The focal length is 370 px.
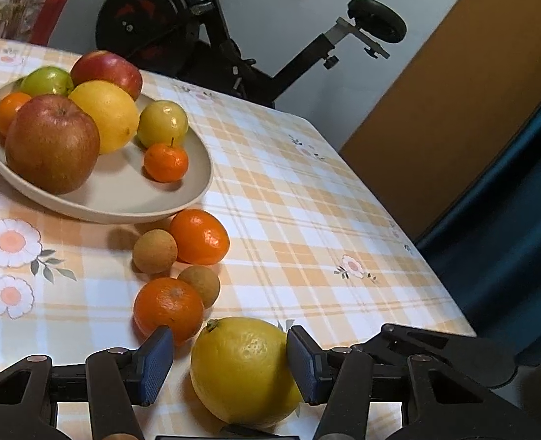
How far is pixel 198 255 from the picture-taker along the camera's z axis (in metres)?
0.238

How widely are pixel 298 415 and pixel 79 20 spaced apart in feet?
5.346

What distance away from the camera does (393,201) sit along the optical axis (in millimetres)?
924

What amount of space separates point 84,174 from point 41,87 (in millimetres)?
99

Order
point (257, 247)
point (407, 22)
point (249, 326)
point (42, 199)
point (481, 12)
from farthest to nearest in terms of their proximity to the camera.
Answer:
point (407, 22) → point (481, 12) → point (257, 247) → point (42, 199) → point (249, 326)

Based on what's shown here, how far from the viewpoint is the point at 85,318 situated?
175 millimetres

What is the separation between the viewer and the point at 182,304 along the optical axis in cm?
18.0

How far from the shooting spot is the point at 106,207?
23.6 centimetres

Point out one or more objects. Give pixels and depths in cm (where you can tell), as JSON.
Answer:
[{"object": "lemon", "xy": [246, 372], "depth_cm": 14.5}, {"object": "shallow beige plate", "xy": [118, 210]}, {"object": "large brownish apple", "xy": [51, 146], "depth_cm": 18.6}, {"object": "green fruit", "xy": [47, 82], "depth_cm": 23.7}, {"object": "yellow-green fruit", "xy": [162, 123], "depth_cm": 29.8}, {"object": "red apple", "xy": [108, 72], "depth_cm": 27.2}]

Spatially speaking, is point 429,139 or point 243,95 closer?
point 429,139

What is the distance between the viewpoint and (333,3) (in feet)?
4.130

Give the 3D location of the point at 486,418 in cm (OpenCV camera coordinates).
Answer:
(4.8, 4.0, 6.0)

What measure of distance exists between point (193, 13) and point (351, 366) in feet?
4.290

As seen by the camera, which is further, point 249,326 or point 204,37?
point 204,37

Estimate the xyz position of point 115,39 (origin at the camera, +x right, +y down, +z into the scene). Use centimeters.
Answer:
(-58.9, -73.5, 124.9)

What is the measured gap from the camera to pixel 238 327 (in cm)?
15.7

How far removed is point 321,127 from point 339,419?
149.9cm

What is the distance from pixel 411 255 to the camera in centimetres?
49.9
